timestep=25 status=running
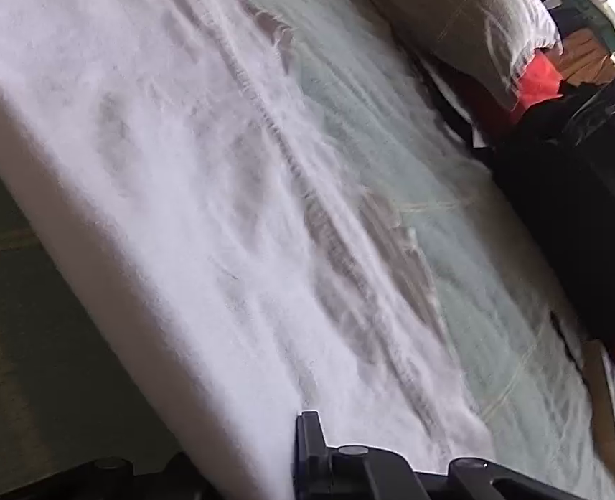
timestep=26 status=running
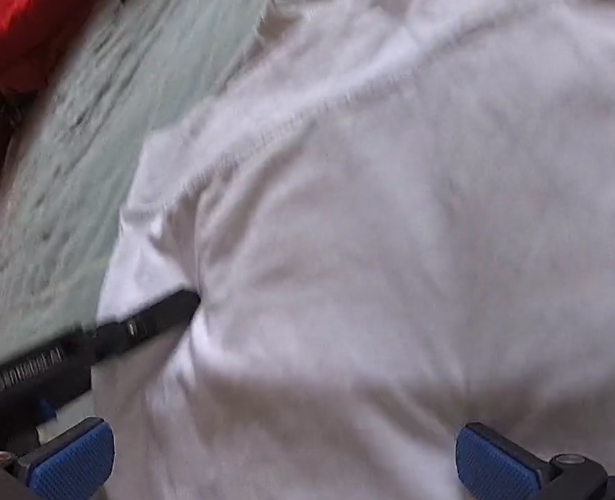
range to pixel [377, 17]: 0.20 m
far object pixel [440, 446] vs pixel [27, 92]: Pixel [27, 92]
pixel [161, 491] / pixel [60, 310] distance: 0.27 m
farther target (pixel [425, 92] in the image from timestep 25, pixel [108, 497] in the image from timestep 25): Pixel [425, 92] in the image from timestep 25
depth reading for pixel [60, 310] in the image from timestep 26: 0.46 m
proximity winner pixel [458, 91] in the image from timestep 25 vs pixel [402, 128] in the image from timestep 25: Pixel [402, 128] in the image from timestep 25
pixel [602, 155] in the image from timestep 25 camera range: 0.60 m
